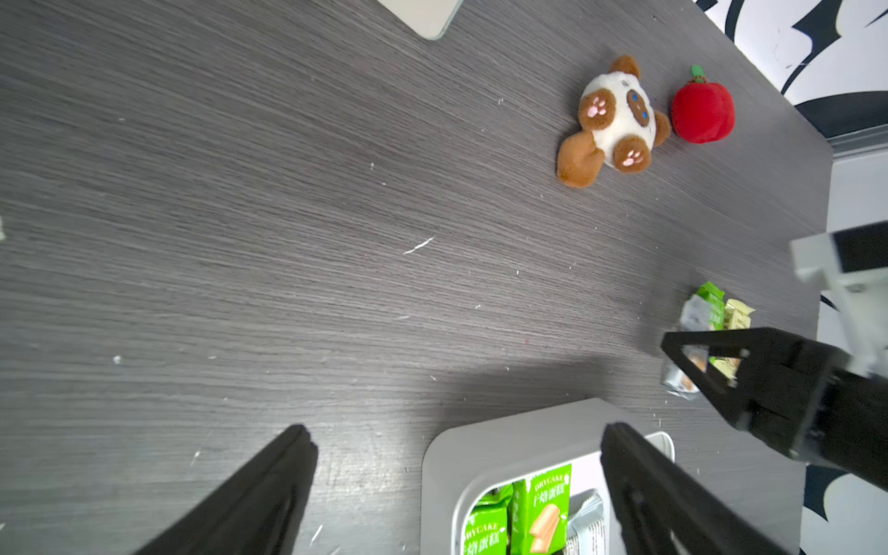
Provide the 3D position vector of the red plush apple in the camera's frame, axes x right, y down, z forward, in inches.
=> (10.0, -6.1, 12.1)
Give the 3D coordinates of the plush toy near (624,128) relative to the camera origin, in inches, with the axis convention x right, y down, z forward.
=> (5.6, -4.2, 9.7)
